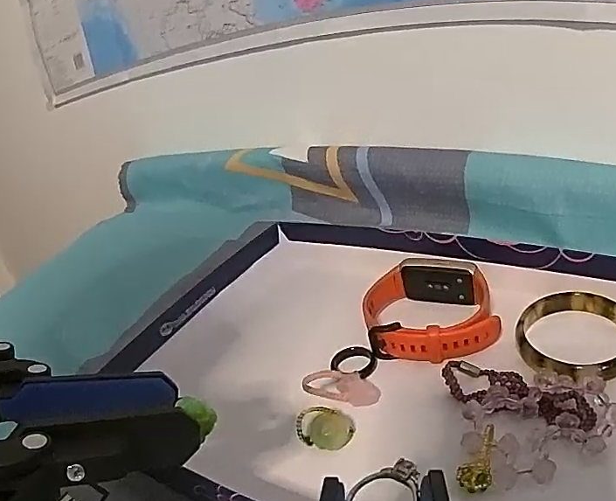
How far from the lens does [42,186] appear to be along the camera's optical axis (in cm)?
88.7

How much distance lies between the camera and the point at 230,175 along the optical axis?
512 mm

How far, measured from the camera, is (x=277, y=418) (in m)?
0.24

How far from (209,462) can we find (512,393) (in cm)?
14.0

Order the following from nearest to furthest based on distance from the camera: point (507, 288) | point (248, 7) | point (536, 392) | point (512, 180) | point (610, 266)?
point (536, 392) → point (610, 266) → point (507, 288) → point (512, 180) → point (248, 7)

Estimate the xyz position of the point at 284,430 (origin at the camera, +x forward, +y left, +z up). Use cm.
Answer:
(23.2, 1.2, -8.1)

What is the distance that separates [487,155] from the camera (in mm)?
354

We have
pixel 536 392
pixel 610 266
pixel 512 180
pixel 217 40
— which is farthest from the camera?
pixel 217 40

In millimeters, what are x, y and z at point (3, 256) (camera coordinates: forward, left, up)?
(1287, 827, 23)

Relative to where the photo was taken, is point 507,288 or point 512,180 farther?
point 512,180

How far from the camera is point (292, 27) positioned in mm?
415

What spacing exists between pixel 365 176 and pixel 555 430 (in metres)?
0.27

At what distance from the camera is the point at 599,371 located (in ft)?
0.67

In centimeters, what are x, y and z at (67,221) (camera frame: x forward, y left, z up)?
(87.6, 42.1, 6.6)

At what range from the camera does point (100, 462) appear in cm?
12.7

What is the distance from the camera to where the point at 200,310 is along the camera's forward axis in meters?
0.31

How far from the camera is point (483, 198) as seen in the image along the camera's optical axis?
1.164 ft

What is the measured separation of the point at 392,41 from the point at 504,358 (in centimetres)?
24.5

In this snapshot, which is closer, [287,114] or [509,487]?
[509,487]

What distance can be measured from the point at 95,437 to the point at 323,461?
11.0cm

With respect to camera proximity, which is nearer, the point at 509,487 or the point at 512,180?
the point at 509,487

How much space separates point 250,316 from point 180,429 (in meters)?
0.18

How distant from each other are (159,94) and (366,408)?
45.1 centimetres
